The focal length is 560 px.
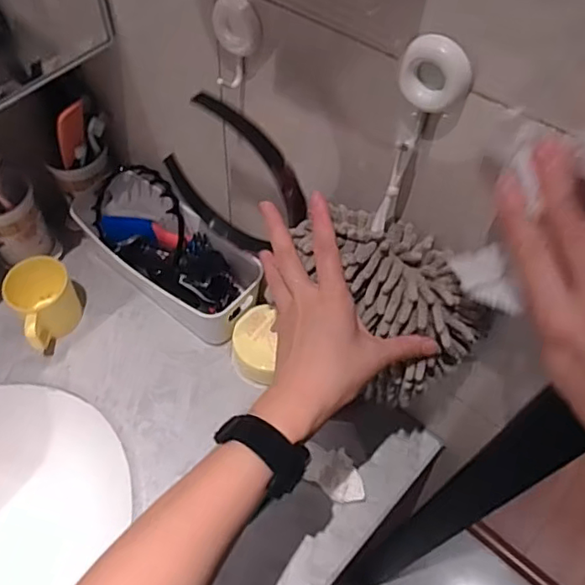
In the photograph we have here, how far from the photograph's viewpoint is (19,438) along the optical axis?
686 mm

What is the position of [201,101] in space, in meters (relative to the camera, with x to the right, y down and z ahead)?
(-0.074, -0.148, 0.427)

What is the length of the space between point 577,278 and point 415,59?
0.149 metres

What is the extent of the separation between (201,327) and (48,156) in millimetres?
294

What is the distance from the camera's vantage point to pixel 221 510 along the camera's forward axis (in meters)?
0.322

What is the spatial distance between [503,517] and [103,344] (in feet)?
3.588

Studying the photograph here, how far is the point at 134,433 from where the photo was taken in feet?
1.985

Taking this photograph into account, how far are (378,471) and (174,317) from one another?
0.969 ft

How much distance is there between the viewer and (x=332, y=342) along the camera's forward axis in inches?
15.45

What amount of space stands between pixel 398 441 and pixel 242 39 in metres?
0.433

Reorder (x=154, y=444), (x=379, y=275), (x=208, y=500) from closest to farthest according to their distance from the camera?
(x=208, y=500), (x=379, y=275), (x=154, y=444)

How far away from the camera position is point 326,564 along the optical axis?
21.65 inches

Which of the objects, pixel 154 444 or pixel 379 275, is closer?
pixel 379 275

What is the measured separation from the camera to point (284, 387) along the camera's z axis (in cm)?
38.3

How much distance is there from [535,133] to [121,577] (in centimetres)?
32.7

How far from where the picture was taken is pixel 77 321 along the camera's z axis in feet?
2.212

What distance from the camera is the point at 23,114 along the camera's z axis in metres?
0.605

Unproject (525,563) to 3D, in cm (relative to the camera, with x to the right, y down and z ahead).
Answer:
(50.1, 60.2, 131.2)

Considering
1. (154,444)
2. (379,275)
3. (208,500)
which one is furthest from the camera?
(154,444)

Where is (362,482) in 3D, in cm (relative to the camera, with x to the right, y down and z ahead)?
(6.5, 19.3, 57.8)

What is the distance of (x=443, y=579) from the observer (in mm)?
1271

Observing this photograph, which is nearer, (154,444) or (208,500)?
(208,500)
